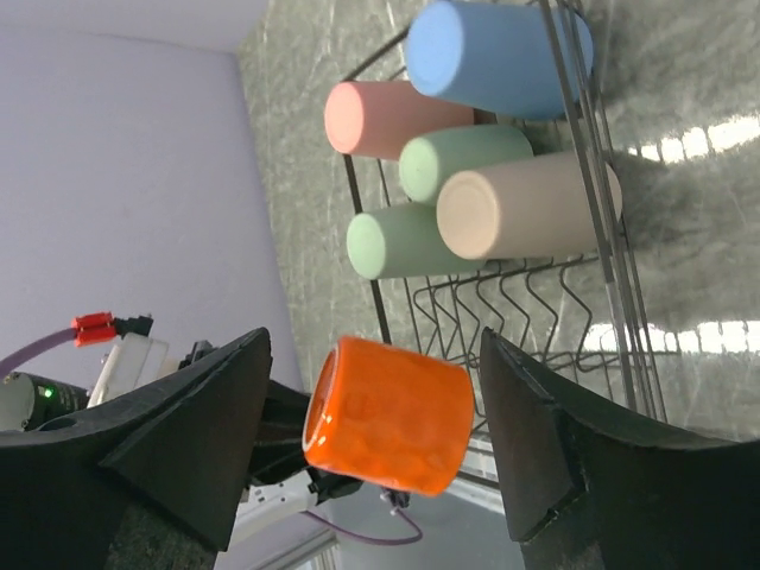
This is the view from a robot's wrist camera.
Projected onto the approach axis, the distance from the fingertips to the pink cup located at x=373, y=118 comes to 275 millimeters.
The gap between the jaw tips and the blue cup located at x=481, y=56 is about 236 millimeters.
